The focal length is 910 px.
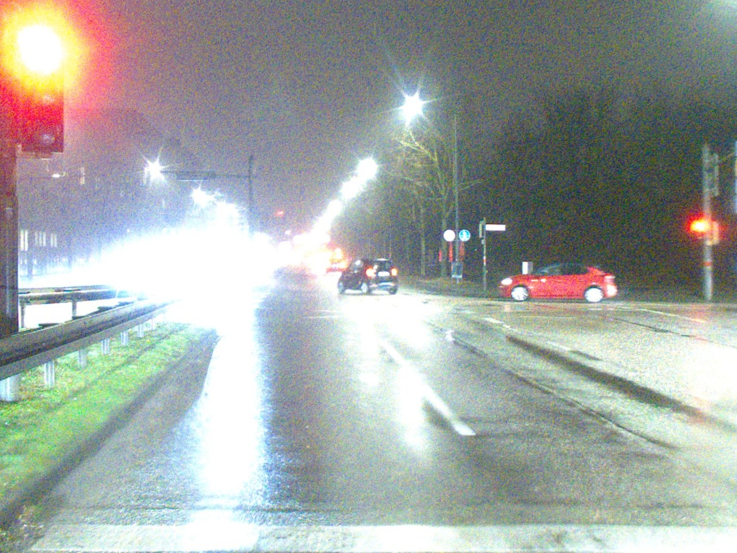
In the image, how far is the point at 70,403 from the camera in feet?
27.5

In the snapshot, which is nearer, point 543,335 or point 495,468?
point 495,468

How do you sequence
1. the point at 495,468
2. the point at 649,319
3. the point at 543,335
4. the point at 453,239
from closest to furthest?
the point at 495,468 < the point at 543,335 < the point at 649,319 < the point at 453,239

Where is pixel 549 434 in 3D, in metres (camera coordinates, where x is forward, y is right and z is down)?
(8.41, 1.64, 1.37)

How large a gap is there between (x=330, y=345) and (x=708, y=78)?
16.1 meters

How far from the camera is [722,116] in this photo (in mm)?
26558

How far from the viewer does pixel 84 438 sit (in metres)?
7.22

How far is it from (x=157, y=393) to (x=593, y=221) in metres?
57.8

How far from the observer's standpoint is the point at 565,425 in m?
8.90

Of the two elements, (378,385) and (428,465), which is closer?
(428,465)

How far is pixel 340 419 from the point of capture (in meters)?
9.11

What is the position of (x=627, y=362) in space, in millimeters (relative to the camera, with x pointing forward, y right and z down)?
(14156, 3958, 1259)

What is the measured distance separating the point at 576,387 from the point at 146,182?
36886mm

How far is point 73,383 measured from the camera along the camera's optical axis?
9587mm

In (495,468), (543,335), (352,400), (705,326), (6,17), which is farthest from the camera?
(705,326)

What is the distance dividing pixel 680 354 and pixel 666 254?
3834 cm

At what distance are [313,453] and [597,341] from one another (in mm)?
10941

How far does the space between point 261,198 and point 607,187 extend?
31215 mm

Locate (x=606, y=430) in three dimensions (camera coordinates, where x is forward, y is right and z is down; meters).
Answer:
(8.75, 2.25, 1.39)

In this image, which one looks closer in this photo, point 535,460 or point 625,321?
point 535,460

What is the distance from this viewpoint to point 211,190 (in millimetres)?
41587

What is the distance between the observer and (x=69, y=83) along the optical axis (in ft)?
28.4

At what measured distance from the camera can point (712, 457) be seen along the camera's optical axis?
764cm
